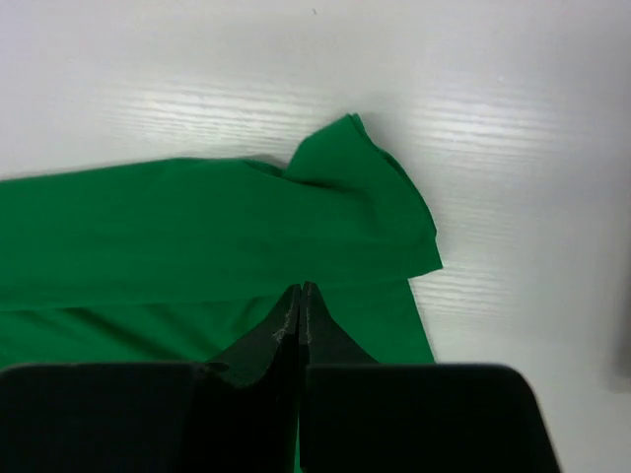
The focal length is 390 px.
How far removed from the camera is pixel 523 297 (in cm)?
21.8

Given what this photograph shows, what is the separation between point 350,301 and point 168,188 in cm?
12.5

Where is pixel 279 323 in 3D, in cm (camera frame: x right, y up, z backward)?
(-1.0, -2.2, -10.1)

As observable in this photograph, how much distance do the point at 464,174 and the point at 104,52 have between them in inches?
8.21

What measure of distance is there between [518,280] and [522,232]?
0.028 metres

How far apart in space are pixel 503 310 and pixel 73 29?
11.37 inches

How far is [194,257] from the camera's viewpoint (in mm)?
236

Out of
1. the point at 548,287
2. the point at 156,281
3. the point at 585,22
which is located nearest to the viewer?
the point at 585,22

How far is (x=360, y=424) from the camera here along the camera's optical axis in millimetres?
31

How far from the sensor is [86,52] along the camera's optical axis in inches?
8.52

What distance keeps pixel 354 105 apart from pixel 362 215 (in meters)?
0.057

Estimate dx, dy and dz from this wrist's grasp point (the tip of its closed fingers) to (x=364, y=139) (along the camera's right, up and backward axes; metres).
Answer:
(0.028, 0.068, -0.043)

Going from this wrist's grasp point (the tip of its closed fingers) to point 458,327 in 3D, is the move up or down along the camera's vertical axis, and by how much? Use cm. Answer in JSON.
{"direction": "down", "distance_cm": 3.3}

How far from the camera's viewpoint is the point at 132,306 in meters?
0.260

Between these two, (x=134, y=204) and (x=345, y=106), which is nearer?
(x=345, y=106)

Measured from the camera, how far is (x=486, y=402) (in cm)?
3.2

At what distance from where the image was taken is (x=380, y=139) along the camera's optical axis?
20.4 cm

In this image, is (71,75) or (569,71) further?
(71,75)

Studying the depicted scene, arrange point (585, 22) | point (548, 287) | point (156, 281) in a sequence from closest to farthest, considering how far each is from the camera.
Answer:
point (585, 22)
point (548, 287)
point (156, 281)

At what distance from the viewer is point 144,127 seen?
0.224 meters

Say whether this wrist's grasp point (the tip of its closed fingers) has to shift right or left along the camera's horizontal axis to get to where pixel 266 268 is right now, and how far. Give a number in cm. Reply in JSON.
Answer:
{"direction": "left", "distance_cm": 2.5}

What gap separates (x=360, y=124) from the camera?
0.634 ft

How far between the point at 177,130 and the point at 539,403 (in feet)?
0.893

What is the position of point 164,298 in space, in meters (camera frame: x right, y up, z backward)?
(-0.098, -0.038, -0.250)

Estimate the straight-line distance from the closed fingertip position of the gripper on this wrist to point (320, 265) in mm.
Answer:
75

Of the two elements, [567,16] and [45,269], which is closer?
[567,16]

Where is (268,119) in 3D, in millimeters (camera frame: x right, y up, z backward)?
(-26, 65, -211)
